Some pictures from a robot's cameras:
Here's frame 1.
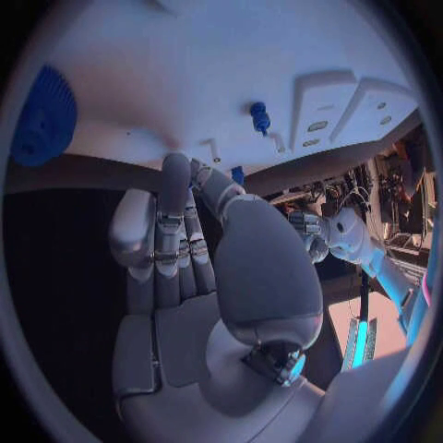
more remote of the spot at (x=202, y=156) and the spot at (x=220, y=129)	the spot at (x=202, y=156)
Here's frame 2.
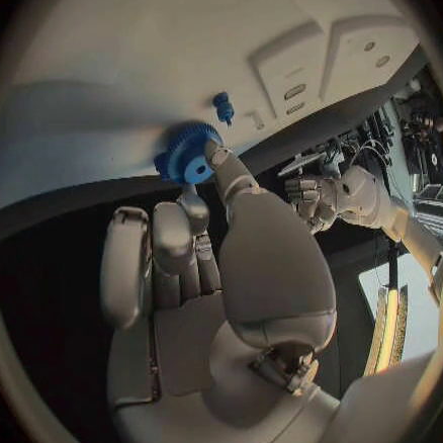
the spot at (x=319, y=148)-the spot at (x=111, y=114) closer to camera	the spot at (x=111, y=114)
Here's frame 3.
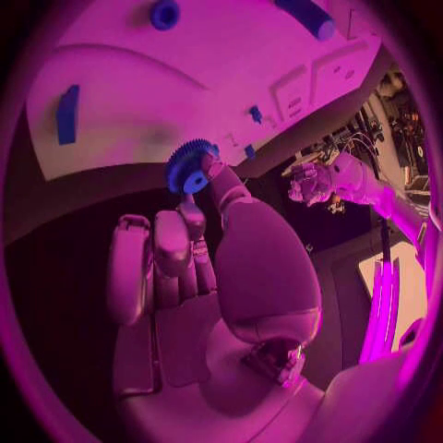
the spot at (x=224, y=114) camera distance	14.0 centimeters
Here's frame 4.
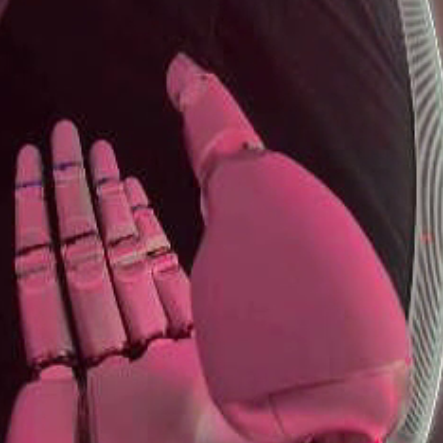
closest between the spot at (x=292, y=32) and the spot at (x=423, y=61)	the spot at (x=292, y=32)
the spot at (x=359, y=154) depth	99.8 centimeters
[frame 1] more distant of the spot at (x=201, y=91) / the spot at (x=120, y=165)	the spot at (x=120, y=165)
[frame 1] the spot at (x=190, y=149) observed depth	12.2 centimeters
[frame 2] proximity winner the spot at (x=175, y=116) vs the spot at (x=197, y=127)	the spot at (x=175, y=116)
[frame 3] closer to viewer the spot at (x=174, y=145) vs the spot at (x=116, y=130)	the spot at (x=116, y=130)
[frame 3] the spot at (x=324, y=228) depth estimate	225.5 centimeters
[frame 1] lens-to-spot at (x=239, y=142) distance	13.0 centimeters
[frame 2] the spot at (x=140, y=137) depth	9.5 centimeters
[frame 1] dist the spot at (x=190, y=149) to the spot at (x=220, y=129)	3.7 centimeters
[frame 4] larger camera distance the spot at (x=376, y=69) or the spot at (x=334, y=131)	the spot at (x=376, y=69)
